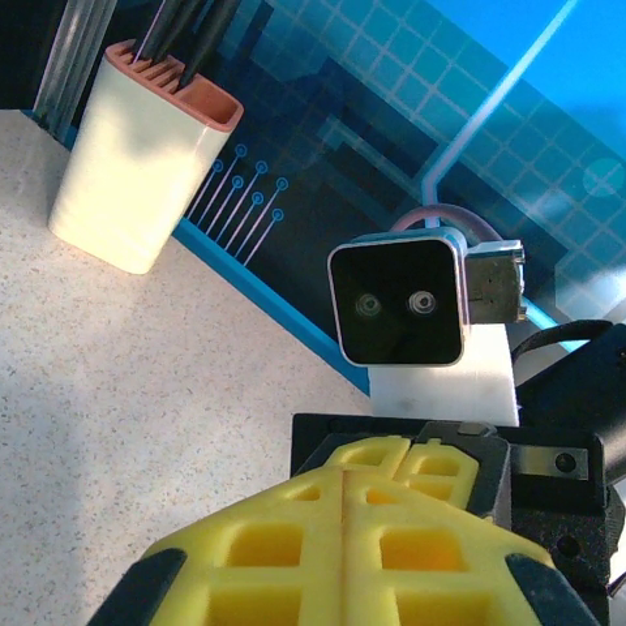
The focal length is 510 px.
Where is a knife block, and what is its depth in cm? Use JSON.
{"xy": [141, 157], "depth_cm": 49.4}
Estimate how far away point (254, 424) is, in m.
0.517
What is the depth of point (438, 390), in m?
0.175
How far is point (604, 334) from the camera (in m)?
0.236
